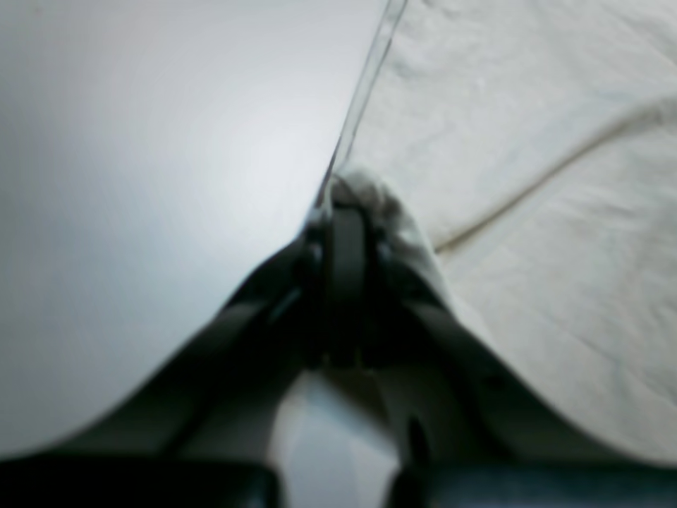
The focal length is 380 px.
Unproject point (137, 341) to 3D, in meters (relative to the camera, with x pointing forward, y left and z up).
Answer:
(0.148, 0.078, -0.034)

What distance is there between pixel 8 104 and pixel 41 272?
2.93 inches

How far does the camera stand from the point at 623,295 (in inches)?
9.39

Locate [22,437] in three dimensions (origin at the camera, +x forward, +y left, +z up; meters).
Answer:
(0.128, 0.109, -0.063)

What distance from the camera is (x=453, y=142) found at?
0.749 feet

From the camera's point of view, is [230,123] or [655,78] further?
[655,78]

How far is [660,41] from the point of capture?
0.331 metres

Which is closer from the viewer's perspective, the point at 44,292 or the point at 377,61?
the point at 44,292

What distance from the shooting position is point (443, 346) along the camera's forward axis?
71mm

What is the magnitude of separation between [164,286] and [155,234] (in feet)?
0.074

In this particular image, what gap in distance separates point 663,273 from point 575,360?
0.104m

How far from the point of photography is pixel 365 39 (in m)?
0.227

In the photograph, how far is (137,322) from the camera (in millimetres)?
149

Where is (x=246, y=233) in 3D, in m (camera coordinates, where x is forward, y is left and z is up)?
(0.173, 0.042, 0.009)

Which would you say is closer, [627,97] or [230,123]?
[230,123]

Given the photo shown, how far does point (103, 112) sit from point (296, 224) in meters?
0.098

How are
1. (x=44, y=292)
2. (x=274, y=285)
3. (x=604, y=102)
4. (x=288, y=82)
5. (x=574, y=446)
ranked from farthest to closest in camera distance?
(x=604, y=102), (x=288, y=82), (x=44, y=292), (x=274, y=285), (x=574, y=446)

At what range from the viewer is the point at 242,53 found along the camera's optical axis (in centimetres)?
19.8

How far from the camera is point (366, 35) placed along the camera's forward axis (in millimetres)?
228

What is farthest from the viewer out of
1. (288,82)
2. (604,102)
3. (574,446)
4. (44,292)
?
(604,102)

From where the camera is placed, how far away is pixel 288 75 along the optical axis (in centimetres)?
20.3

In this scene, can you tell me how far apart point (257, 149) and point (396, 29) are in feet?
0.413

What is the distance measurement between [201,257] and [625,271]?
254mm
